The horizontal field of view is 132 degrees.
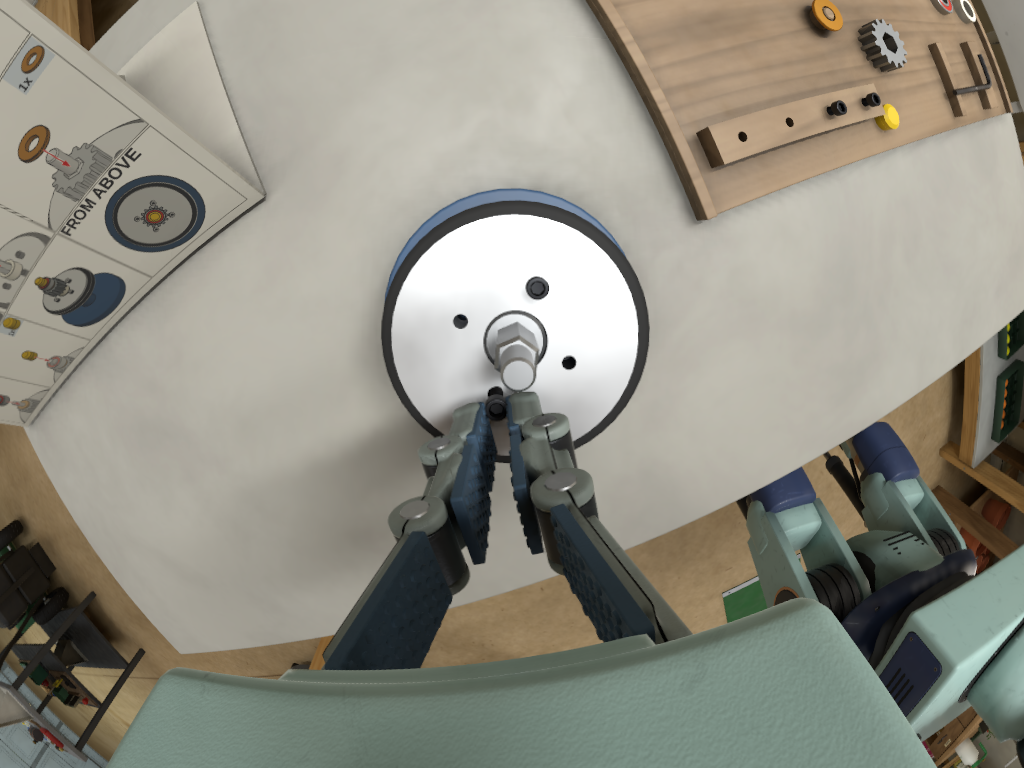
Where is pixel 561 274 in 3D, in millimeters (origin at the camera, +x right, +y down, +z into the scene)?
(21, -47, 188)

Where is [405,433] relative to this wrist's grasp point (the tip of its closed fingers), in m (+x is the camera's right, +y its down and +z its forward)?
(-0.067, 0.010, 0.121)

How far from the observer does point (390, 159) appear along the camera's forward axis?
0.236m

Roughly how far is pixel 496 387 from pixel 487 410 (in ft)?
0.072

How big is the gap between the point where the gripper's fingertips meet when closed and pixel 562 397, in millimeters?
48

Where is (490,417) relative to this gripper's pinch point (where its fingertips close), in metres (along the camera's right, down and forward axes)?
(-0.005, -0.009, 0.013)

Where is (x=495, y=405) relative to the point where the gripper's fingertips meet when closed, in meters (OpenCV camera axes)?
(-0.003, -0.014, 0.015)

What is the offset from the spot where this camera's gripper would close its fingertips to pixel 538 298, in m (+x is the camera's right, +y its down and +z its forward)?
(0.015, -0.059, 0.016)

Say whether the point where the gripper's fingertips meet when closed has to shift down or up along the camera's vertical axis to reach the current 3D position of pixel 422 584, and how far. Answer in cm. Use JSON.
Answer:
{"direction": "down", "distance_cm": 2.4}

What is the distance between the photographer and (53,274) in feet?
0.577

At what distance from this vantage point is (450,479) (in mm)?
126

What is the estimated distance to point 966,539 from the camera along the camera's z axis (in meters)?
1.146

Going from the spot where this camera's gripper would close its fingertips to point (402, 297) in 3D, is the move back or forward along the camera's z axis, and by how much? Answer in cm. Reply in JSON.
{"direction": "forward", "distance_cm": 2.1}

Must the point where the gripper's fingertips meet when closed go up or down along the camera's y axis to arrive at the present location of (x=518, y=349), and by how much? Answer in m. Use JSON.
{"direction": "up", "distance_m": 0.035}

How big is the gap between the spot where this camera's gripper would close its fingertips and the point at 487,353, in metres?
0.047

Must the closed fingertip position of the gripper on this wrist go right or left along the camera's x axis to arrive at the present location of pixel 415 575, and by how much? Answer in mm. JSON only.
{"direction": "left", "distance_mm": 18}

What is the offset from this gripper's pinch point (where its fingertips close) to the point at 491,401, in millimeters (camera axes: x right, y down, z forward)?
(-4, -16, 11)

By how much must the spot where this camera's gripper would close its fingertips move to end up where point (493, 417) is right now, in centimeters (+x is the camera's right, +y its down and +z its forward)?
(-0.3, -0.9, 1.3)
